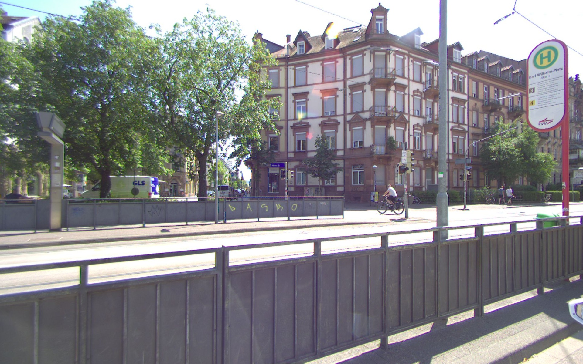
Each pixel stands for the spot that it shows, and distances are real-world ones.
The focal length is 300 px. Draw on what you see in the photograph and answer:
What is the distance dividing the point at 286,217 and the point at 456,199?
23.3 m

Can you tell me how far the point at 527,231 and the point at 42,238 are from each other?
33.4ft

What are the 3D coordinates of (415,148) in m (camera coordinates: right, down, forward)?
(13.24, -3.71, 32.50)

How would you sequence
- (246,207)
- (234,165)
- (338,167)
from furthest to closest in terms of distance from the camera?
1. (234,165)
2. (338,167)
3. (246,207)

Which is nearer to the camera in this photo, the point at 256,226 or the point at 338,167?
the point at 256,226

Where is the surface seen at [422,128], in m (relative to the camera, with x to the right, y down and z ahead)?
(14.22, -5.92, 33.02)

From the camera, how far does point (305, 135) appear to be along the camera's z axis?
33.5 metres

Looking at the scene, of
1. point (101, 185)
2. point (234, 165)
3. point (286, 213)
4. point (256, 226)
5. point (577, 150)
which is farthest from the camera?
point (577, 150)

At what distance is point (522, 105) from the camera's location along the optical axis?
4.98 meters

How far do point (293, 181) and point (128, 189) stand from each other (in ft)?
54.6

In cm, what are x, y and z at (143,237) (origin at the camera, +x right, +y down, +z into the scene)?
(-430, 147, 854)

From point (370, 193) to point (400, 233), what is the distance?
17718mm

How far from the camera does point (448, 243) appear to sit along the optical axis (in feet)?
25.8

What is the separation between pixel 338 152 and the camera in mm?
32132

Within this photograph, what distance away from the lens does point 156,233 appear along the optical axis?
880cm

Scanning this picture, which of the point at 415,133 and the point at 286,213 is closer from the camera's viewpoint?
the point at 286,213

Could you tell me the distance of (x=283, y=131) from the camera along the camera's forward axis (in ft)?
112

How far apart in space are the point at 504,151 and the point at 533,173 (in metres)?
4.03

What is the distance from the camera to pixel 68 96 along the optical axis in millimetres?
18175

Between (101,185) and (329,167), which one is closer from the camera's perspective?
(101,185)

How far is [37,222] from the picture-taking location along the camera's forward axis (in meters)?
8.95

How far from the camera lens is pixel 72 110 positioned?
16.1 m

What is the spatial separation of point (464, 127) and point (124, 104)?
3667cm
